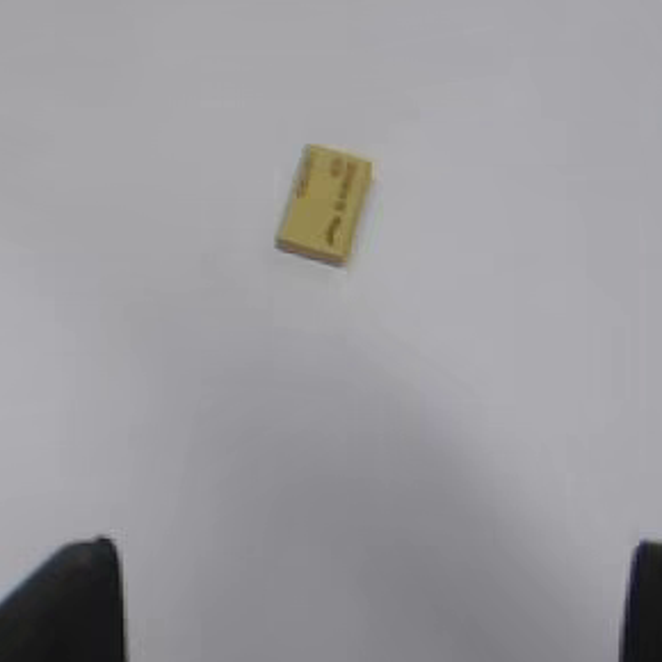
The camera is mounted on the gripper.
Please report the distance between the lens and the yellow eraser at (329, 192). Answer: Maybe 32.9 cm.
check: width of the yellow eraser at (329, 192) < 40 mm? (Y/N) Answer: Y.
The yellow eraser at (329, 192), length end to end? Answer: 3.4 cm or so.
